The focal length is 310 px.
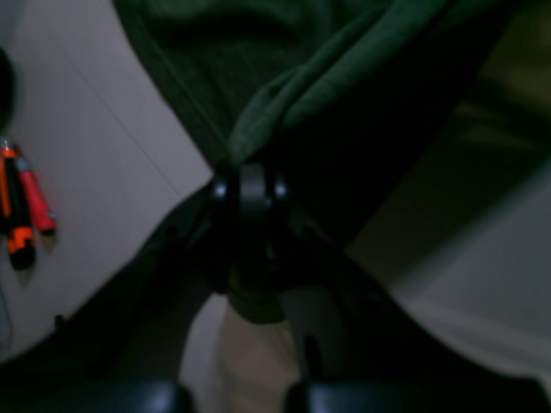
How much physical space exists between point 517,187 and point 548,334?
68 millimetres

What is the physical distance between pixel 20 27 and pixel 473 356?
525mm

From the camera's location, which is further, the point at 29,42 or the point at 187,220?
the point at 29,42

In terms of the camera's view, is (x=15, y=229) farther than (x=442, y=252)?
Yes

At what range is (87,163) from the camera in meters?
0.290

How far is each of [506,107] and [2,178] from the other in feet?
1.485

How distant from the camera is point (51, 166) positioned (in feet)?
1.037

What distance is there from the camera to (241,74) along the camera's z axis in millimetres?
212

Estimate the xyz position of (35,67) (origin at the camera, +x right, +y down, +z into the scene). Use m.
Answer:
(-0.271, -0.157, 0.327)

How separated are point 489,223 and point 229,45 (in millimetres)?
189

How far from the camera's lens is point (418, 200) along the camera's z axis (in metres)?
0.171

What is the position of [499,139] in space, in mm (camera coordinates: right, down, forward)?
(105, -32, 157)

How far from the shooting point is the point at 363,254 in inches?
7.05

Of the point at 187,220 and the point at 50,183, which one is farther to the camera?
the point at 50,183

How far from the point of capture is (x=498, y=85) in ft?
0.513

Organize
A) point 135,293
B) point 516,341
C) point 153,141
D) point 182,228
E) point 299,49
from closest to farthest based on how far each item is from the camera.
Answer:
point 135,293 < point 182,228 < point 516,341 < point 299,49 < point 153,141

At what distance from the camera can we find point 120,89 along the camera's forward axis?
268 mm

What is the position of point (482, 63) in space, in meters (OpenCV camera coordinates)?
(0.098, -0.068, 0.158)

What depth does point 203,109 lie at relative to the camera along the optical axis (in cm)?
22.7

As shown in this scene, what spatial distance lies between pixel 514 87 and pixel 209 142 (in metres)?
0.174

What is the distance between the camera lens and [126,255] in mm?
268

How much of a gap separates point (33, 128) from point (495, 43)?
1.375 ft

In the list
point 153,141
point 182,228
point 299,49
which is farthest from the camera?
point 153,141
